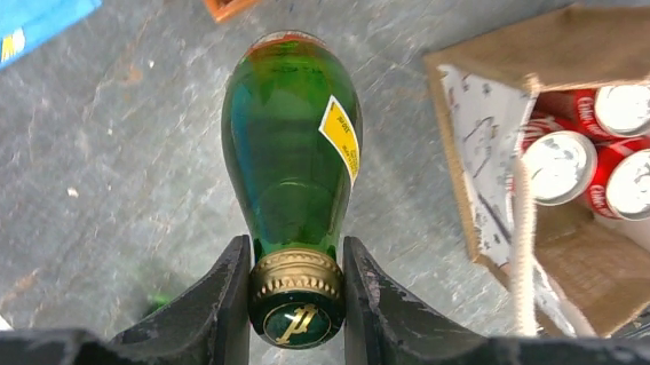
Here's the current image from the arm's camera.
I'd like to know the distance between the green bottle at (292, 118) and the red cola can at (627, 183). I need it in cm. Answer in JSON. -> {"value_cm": 28}
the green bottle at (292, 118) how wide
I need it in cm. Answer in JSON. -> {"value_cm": 4}
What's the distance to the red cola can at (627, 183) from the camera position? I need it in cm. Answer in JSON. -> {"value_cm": 31}
